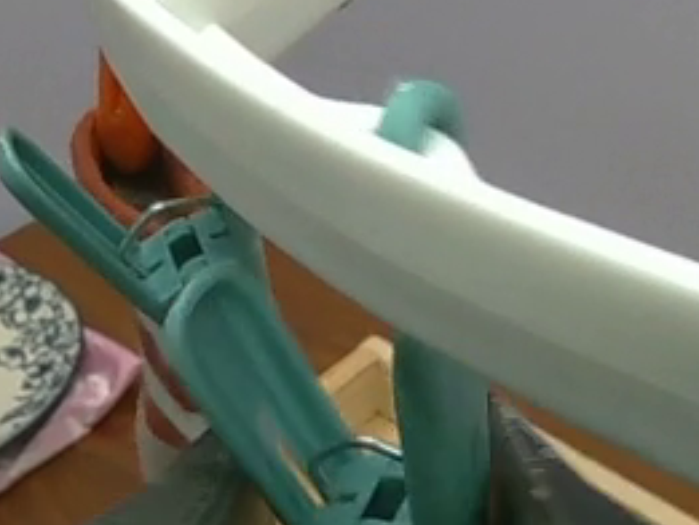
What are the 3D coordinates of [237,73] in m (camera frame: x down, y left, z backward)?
(-0.016, 0.009, -0.090)

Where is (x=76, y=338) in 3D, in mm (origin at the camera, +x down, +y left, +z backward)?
(50, 179, -695)

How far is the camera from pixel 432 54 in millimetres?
782

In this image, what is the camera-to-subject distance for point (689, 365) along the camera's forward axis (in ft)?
0.225

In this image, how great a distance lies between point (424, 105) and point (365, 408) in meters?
0.561

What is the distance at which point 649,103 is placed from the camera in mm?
673

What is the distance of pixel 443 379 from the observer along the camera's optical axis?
105mm

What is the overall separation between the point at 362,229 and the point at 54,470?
578mm

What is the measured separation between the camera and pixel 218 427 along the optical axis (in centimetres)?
11.7

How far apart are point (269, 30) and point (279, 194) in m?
0.032

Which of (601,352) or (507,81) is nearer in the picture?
(601,352)

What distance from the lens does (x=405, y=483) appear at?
114 millimetres

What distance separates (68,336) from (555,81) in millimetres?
368

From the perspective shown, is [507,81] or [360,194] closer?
[360,194]

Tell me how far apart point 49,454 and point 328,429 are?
55.0 centimetres

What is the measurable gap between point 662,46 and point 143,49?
59.9 centimetres

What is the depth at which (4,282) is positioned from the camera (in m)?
0.750

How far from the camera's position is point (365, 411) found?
642 millimetres

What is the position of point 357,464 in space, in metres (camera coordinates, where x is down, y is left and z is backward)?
(0.023, -0.001, -0.118)

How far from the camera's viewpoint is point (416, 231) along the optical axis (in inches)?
3.10
